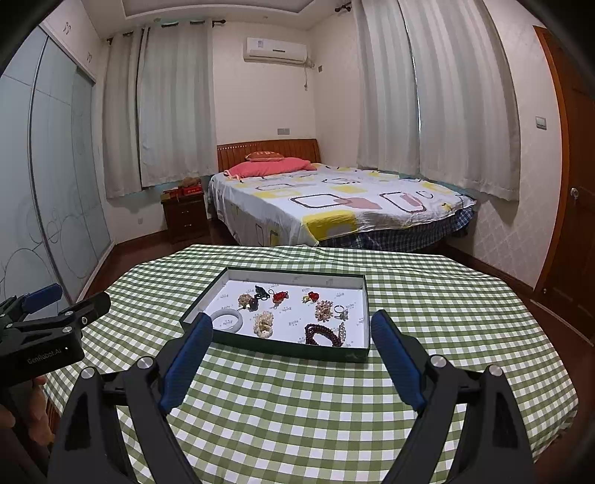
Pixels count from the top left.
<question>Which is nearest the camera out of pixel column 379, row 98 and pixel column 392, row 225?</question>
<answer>Pixel column 392, row 225 is closer.</answer>
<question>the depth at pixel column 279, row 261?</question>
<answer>Maybe 0.62 m.</answer>
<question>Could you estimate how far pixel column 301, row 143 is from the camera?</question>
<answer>2.79 m.</answer>
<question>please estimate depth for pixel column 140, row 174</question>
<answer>It's 1.97 m away.</answer>
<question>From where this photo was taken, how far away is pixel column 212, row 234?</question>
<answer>Around 2.35 m.</answer>
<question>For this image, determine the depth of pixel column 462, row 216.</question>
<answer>1.19 m from the camera.</answer>
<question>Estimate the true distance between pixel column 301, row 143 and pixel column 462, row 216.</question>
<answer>Around 2.25 m.</answer>
